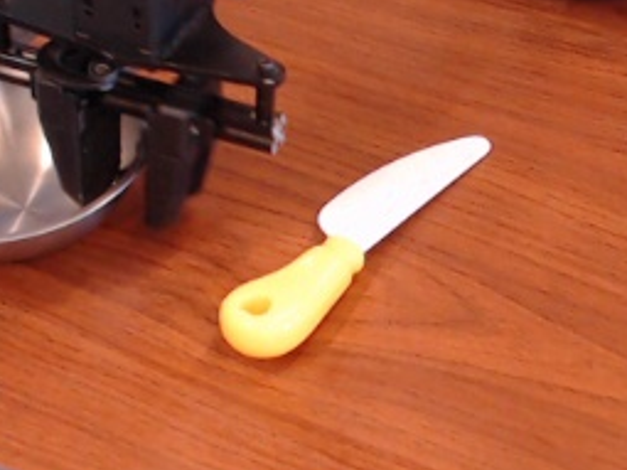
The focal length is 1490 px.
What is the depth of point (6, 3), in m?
0.474
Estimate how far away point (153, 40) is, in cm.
45.7
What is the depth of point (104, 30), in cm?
45.8
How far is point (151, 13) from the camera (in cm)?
45.0
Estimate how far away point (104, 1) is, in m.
0.451
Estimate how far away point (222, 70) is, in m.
0.462
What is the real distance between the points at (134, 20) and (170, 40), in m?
0.018
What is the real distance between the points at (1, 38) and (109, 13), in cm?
5.2
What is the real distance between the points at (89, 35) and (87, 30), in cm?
0.2
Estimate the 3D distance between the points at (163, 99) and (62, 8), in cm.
4.3
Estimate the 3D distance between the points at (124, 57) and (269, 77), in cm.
4.5
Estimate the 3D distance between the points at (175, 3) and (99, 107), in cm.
4.7
